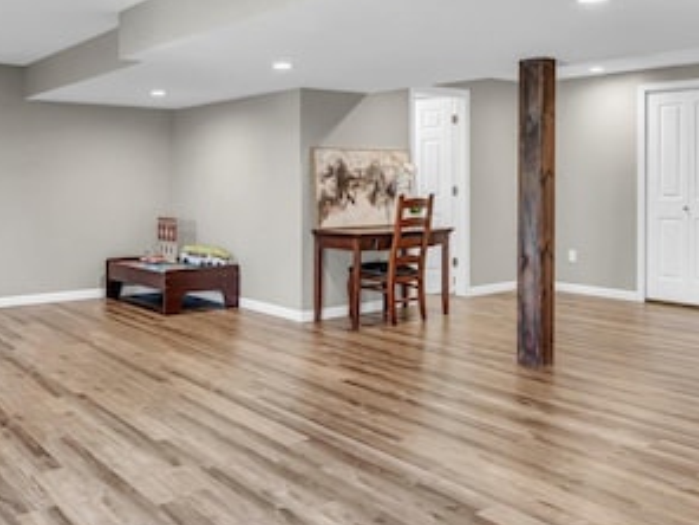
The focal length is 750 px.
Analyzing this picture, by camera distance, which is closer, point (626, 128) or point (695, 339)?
point (695, 339)

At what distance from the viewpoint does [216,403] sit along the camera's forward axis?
4.10 meters

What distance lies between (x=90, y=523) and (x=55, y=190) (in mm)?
5137

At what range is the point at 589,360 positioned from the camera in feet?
17.4

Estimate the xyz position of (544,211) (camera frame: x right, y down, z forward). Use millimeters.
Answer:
(1236, -350, 5071)

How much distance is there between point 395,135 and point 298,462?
455 cm

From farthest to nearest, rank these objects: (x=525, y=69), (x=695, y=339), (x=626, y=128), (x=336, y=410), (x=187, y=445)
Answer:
(x=626, y=128) → (x=695, y=339) → (x=525, y=69) → (x=336, y=410) → (x=187, y=445)

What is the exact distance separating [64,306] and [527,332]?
4258mm

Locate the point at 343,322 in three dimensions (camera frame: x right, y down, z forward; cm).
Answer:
(-8, 49, 649)

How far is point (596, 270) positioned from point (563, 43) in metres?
3.90

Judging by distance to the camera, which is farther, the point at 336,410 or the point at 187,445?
the point at 336,410

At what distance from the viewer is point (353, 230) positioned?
6.47 m

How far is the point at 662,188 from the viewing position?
24.4ft

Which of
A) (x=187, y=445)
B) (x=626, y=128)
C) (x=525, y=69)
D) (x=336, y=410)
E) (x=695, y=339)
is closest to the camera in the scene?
(x=187, y=445)

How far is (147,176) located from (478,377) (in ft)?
14.7

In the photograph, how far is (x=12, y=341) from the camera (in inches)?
212

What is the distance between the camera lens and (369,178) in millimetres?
7013

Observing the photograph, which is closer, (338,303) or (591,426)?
(591,426)

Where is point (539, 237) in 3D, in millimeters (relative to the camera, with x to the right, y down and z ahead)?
(1206, -182, 5095)

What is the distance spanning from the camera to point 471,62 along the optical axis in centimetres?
524

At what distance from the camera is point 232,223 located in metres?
7.18

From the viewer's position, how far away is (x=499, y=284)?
322 inches

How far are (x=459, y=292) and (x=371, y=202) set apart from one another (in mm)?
1483
